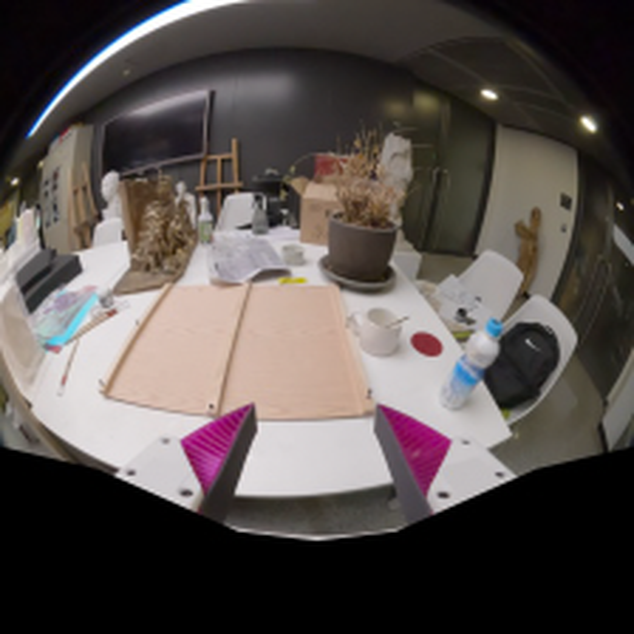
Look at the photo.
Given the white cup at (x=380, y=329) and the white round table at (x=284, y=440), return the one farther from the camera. The farther one is the white cup.
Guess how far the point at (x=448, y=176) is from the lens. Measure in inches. Estimated at 108.4 in.
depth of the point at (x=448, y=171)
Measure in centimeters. 272.8 cm or so.
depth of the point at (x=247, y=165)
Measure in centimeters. I'd say 221.2 cm.
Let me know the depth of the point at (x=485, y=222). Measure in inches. About 129.3 in from the camera.
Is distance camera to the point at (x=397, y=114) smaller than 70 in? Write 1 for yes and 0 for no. 0
